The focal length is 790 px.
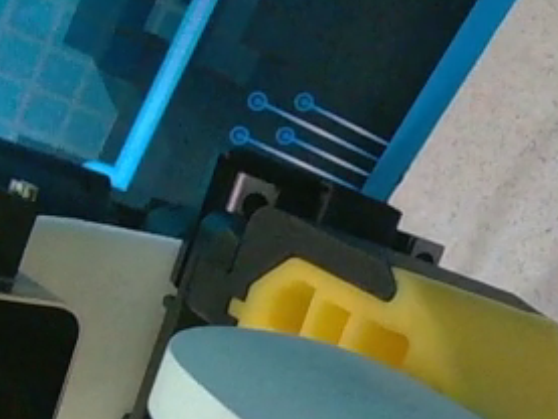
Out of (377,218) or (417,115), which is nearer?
(377,218)

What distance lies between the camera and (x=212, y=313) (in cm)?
15.5

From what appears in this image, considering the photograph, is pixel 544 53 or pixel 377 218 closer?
pixel 377 218

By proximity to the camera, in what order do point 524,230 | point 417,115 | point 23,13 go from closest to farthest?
point 524,230 < point 23,13 < point 417,115

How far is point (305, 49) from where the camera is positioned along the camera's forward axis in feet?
2.43

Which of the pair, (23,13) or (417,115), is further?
(417,115)

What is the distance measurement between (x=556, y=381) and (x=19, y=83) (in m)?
0.66

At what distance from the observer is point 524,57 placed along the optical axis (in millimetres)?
625

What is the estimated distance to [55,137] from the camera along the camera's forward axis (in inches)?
29.04

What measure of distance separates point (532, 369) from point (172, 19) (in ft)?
2.07

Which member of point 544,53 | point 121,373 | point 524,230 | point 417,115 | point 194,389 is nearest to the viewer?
point 194,389

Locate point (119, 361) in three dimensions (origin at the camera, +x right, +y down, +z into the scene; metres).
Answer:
(-0.036, 0.035, 0.182)

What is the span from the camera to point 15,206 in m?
0.16

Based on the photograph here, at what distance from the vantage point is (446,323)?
0.384 ft

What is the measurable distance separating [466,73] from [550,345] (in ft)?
2.01

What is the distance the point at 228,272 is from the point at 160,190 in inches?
24.89

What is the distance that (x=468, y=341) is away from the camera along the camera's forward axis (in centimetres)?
11.7

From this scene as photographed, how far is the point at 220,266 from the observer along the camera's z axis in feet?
0.51

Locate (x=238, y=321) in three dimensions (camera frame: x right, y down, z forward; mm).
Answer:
(-7, 21, 148)

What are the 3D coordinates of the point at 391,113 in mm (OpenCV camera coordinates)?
(112, -92, 785)

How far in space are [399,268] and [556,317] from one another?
39.9 centimetres

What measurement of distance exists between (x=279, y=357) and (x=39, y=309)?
6.6cm

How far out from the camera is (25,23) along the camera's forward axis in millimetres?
692
